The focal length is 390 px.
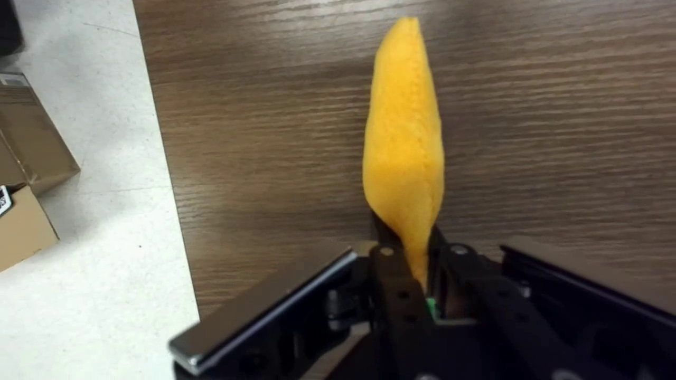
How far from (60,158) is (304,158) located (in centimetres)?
107.6

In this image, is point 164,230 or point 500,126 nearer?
point 500,126

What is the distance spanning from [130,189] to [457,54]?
3.453ft

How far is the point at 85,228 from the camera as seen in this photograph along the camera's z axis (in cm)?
108.8

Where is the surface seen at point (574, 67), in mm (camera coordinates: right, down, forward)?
(95, -49, 155)

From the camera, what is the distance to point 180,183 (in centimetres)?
20.1

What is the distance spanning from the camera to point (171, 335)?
1131 millimetres

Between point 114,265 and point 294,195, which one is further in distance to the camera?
point 114,265

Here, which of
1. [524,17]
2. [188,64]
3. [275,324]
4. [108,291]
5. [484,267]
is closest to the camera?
[275,324]

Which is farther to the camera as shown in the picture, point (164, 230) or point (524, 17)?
point (164, 230)

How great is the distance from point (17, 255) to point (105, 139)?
13.49 inches

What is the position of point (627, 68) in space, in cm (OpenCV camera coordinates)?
(11.3, -4.8, 15.2)

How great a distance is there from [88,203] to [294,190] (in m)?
1.10

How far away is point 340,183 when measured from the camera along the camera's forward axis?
18.6 cm

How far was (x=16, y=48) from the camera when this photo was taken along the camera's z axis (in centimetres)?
96.9

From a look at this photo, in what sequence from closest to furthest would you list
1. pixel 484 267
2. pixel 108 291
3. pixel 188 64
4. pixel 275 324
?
1. pixel 275 324
2. pixel 484 267
3. pixel 188 64
4. pixel 108 291

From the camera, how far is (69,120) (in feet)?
3.29

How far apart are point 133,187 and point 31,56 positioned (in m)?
0.41

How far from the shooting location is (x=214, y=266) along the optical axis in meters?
0.21

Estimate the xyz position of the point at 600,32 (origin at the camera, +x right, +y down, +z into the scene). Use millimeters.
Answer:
(102, -62, 150)

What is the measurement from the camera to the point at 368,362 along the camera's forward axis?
85mm

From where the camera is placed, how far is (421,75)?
13.8 centimetres

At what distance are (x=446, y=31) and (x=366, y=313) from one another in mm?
117
